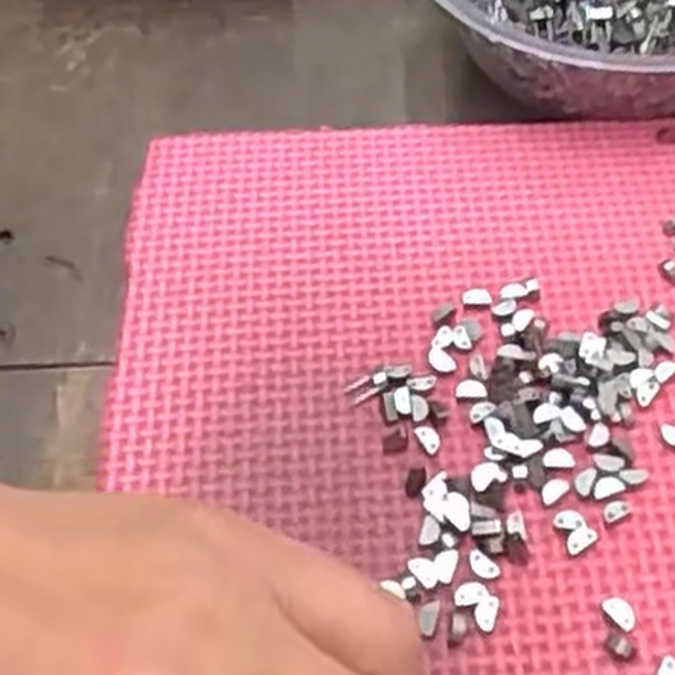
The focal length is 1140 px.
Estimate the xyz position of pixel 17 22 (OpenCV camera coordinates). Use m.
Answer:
(-0.102, -0.101, 0.361)

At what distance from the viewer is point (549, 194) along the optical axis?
0.963 ft

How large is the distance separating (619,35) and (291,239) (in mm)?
100

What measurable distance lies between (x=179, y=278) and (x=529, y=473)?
98 millimetres

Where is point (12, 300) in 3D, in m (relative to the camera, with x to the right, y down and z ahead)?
(-0.083, -0.010, 0.297)

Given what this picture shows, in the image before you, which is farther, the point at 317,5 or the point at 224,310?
the point at 317,5

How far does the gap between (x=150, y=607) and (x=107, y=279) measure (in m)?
0.145

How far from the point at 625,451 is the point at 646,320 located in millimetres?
34

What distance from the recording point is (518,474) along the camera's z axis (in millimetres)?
243

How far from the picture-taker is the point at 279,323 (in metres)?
0.271

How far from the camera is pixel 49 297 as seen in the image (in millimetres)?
299

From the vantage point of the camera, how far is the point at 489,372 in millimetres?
257

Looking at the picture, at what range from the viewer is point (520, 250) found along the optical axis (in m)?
0.281

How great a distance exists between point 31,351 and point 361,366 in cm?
8.6

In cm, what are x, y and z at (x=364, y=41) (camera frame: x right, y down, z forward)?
(0.9, -9.4, 35.3)

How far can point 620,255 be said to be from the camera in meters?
0.278

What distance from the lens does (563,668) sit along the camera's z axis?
0.224m

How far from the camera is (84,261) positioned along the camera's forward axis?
0.304 m

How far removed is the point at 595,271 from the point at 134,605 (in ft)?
0.494
